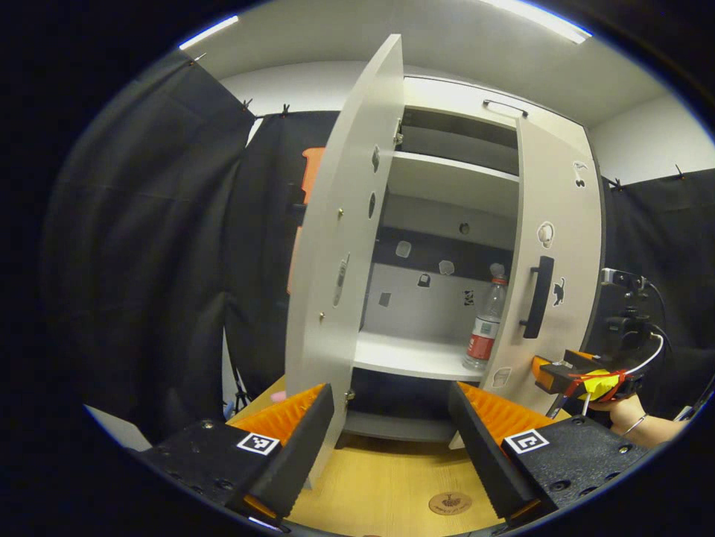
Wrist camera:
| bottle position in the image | (485, 334) |
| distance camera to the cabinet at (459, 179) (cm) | 46 |
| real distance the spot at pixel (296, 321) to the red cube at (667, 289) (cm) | no red cube visible |
